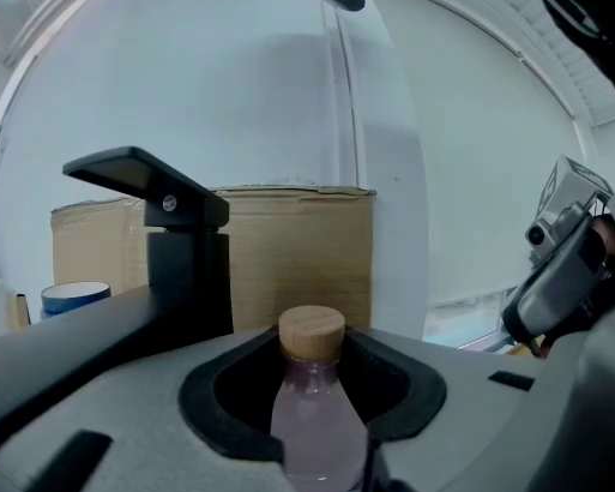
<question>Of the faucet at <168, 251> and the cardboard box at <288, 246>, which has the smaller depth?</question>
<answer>the faucet</answer>
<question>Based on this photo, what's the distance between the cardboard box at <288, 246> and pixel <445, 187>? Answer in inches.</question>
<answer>21.1in</answer>
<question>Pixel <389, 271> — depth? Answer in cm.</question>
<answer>20.9cm</answer>
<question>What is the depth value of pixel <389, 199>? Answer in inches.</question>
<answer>8.3in</answer>
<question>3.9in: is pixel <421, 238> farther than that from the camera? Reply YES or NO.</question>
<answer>YES</answer>
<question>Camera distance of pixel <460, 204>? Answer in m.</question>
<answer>0.455m</answer>
